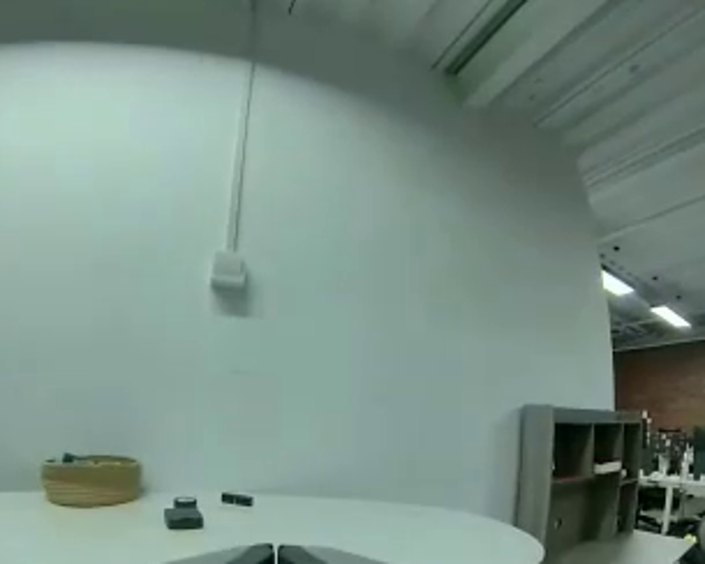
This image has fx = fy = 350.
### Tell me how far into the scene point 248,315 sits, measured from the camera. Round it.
91 centimetres, roughly.

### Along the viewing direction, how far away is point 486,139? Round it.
Its depth is about 173 centimetres.

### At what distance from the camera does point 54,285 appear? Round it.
Estimated at 70 centimetres.

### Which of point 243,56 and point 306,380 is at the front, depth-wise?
Point 306,380 is closer to the camera.

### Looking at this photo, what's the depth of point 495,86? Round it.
It's about 167 centimetres away.

